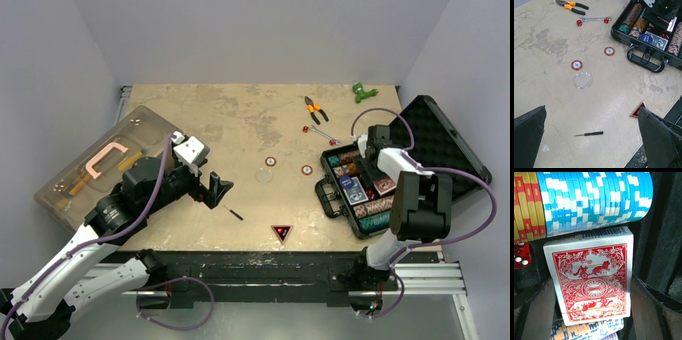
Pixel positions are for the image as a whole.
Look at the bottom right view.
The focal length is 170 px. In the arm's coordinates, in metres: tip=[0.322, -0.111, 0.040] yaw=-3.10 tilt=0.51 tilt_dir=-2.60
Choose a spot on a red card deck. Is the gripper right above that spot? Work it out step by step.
Red card deck: pixel (591, 271)
Going straight down, the gripper lands at: (593, 280)
Gap right in the image: about -0.006 m
Gap up in the image: about 0.019 m
Image right, in the arm's axes = (cos(yaw), sin(yaw)) = (cos(-3.10), sin(-3.10)) = (-0.999, -0.042)
Image up, in the arm's axes = (-sin(yaw), cos(yaw)) = (0.042, -0.999)
Move = gap right * image right + gap up * image up = -0.006 * (-0.999, -0.042) + 0.019 * (0.042, -0.999) = (0.007, -0.019) m
Target = tip + move = (0.322, -0.111) + (0.007, -0.019) = (0.329, -0.130) m
Length of the move = sqrt(0.007^2 + (-0.019)^2) = 0.02025 m
Lined up (within 0.02 m)? 0.02025 >= 0.02, so no
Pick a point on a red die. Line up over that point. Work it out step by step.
Red die: pixel (517, 255)
Going straight down, the gripper lands at: (593, 280)
Gap right in the image: about -0.053 m
Gap up in the image: about 0.039 m
Image right, in the arm's axes = (cos(yaw), sin(yaw)) = (cos(-3.10), sin(-3.10)) = (-0.999, -0.042)
Image up, in the arm's axes = (-sin(yaw), cos(yaw)) = (0.042, -0.999)
Move = gap right * image right + gap up * image up = -0.053 * (-0.999, -0.042) + 0.039 * (0.042, -0.999) = (0.055, -0.037) m
Target = tip + move = (0.322, -0.111) + (0.055, -0.037) = (0.377, -0.148) m
Length of the move = sqrt(0.055^2 + (-0.037)^2) = 0.066 m
Lined up already (within 0.02 m)? 0.066 >= 0.02, so no
